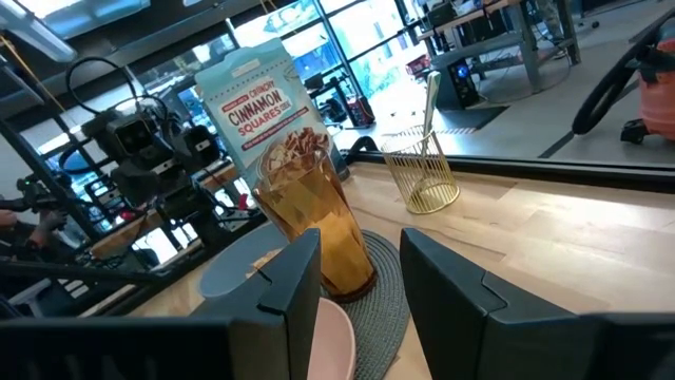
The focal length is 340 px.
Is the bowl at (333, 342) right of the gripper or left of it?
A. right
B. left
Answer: B.
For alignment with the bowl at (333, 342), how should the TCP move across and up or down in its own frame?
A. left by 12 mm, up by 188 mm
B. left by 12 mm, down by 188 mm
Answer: B.
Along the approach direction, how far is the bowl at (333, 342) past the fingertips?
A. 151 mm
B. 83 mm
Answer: A.
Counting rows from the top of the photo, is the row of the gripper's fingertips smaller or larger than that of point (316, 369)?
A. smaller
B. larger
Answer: A.
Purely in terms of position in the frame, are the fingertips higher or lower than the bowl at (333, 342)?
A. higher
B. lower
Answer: A.
